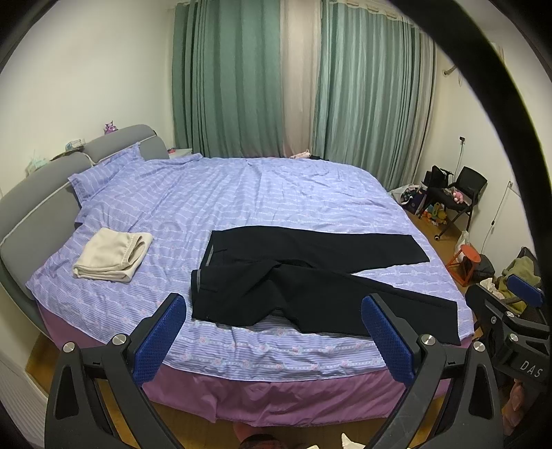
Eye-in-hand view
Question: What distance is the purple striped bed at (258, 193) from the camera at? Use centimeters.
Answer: ~108.9 cm

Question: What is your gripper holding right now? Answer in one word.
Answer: Nothing

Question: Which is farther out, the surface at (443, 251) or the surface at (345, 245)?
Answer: the surface at (443, 251)

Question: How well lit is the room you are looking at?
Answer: The room is brightly and fairly evenly lit, so the bed and the things on it are easy to see.

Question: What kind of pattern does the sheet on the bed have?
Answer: The sheet has a pale purple and white streaky, striped pattern.

